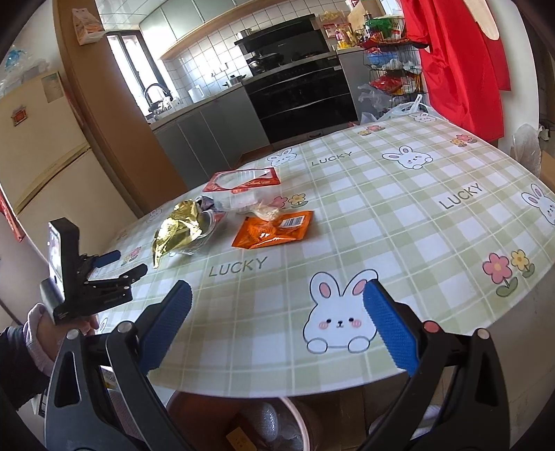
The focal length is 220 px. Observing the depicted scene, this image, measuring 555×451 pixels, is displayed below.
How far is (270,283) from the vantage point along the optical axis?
0.255m

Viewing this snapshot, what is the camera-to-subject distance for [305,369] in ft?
0.523

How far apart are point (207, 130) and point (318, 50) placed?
1.454 m

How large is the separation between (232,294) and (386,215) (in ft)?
0.745

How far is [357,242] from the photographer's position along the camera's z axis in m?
0.249

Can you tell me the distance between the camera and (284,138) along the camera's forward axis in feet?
6.669

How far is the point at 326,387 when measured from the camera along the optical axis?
140 millimetres

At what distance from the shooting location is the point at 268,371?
0.555 ft

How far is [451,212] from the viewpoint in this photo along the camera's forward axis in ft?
0.699

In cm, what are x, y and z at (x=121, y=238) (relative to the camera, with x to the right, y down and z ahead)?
(-57.8, 5.2, 63.9)

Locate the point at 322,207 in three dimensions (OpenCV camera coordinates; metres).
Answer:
(0.069, -0.027, 0.326)

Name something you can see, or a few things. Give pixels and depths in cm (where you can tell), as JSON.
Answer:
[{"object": "black oven", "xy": [302, 100], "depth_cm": 174.2}, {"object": "fridge", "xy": [44, 167]}, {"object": "wire rack", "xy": [396, 69]}, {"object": "pink-rimmed bin", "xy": [271, 428]}, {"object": "foil", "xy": [177, 229], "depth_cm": 33.9}]

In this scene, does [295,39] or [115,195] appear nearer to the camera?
[115,195]

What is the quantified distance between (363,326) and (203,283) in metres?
0.227

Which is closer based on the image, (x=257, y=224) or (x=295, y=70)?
(x=257, y=224)

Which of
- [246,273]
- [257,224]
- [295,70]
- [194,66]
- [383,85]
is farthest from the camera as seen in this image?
[194,66]

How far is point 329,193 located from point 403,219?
136mm

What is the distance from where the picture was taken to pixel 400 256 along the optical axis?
207mm
